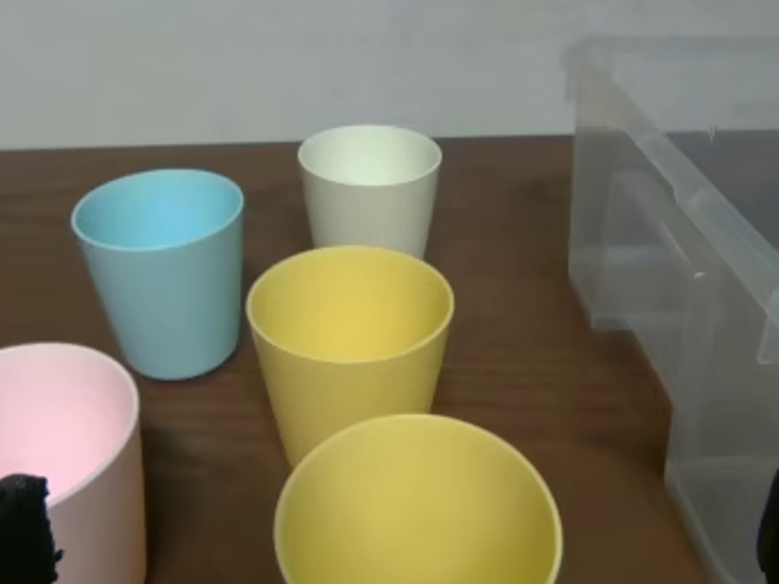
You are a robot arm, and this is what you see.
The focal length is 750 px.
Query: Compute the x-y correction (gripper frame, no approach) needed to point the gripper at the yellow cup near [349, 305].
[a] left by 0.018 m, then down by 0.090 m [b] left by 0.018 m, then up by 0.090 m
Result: a
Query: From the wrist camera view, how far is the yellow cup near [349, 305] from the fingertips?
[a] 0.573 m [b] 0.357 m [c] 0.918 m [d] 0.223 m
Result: d
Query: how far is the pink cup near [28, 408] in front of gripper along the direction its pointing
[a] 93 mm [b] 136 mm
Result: b
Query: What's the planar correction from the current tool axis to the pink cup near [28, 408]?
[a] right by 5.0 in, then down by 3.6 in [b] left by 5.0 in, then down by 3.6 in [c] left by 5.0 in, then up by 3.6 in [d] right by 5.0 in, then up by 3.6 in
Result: b
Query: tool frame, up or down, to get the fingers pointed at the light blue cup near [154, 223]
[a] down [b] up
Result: a
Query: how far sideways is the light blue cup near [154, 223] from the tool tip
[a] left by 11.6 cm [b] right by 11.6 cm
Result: a
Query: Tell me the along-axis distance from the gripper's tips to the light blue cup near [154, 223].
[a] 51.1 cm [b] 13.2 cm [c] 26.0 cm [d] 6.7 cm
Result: c
